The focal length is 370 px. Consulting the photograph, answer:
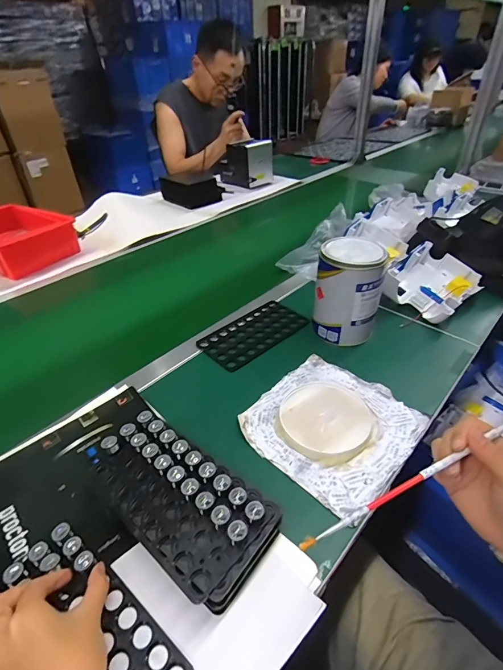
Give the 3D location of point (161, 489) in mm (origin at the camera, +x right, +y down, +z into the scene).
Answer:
(-93, 160, 378)

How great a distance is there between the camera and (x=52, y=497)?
16.62 inches

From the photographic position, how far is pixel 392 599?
0.50 metres

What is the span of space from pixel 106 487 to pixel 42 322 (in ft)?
3.09

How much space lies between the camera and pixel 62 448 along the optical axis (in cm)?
47.1

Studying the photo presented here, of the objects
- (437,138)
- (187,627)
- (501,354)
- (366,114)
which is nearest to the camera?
(187,627)

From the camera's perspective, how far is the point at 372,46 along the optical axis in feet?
4.68

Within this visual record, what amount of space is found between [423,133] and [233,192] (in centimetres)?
156.3

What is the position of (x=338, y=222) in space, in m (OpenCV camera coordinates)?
(0.211, -0.272, 0.885)

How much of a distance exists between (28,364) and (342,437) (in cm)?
105.9

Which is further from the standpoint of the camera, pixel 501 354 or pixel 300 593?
pixel 501 354

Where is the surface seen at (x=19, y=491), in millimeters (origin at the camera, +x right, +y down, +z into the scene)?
(-272, 183, 429)

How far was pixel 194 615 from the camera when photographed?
1.088 feet

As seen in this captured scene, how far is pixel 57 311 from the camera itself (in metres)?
1.17

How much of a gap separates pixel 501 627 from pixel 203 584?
70.5cm

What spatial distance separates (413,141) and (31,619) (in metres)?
2.70

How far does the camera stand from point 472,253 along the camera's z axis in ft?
2.61

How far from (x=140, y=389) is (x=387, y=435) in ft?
1.16

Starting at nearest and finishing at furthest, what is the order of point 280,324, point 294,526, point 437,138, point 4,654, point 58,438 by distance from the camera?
point 4,654 → point 294,526 → point 58,438 → point 280,324 → point 437,138

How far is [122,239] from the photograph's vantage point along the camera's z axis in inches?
40.19

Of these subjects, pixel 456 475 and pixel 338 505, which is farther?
pixel 338 505

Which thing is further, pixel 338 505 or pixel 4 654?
pixel 338 505

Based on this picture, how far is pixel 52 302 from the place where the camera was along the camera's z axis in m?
1.15
